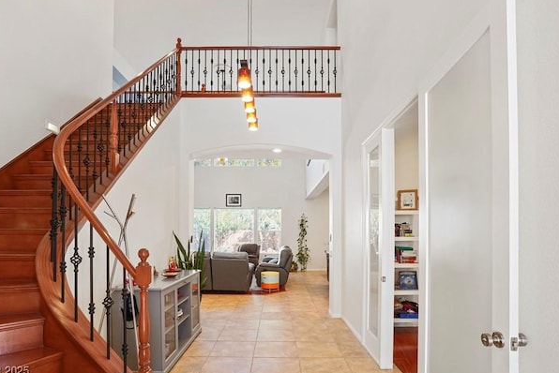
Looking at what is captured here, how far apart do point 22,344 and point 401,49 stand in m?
3.29

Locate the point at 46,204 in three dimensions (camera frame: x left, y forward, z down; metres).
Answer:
(2.03, 3.68, 0.16)

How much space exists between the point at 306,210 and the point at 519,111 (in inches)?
473

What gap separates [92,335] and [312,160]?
874 centimetres

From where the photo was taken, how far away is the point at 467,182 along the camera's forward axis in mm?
2098

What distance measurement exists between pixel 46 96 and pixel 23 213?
1.72 m

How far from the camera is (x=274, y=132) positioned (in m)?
7.00

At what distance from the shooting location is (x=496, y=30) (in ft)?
5.33

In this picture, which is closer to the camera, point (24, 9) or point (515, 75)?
point (515, 75)

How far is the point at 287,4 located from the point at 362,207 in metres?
4.94

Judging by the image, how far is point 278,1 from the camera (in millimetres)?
7942

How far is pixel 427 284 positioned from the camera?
261cm

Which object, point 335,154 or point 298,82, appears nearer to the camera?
point 335,154

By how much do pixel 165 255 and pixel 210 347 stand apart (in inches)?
77.0

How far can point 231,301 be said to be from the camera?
764 centimetres

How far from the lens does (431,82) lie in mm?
2582

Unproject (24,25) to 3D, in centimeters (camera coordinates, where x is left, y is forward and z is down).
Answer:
(255, 421, -161)

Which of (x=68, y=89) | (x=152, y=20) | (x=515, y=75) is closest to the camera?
(x=515, y=75)

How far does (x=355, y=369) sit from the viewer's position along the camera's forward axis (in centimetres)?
398

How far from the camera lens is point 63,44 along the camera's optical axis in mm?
4994

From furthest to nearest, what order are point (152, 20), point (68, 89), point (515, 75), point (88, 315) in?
point (152, 20) > point (68, 89) > point (88, 315) > point (515, 75)

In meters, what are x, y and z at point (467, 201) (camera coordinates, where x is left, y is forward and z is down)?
(-0.93, 2.09, 0.07)

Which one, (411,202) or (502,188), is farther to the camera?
(411,202)
